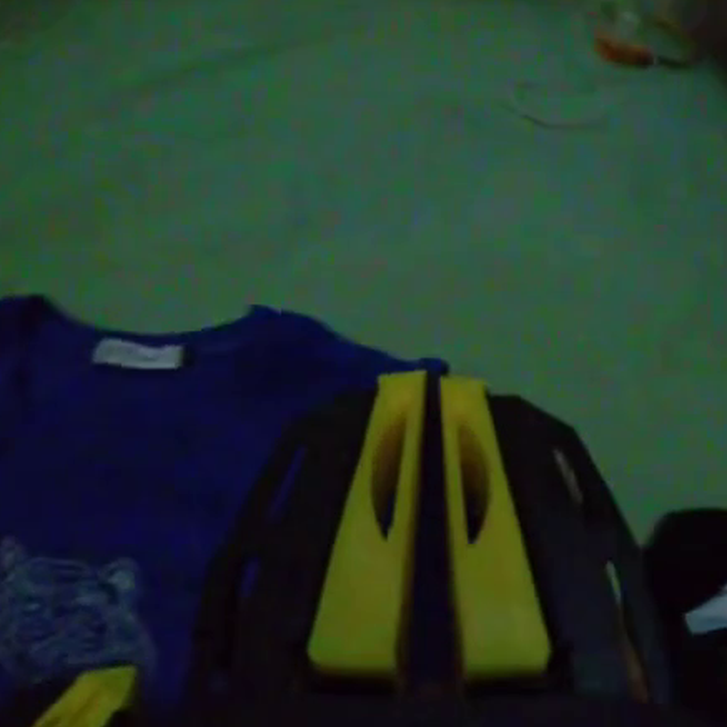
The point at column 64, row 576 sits 18.6 inches from the camera.
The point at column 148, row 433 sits 22.1 inches from the camera.
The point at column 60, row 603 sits 18.0 inches from the camera.
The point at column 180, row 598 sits 18.7 inches from the camera.
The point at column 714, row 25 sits 60.3 inches from the camera.
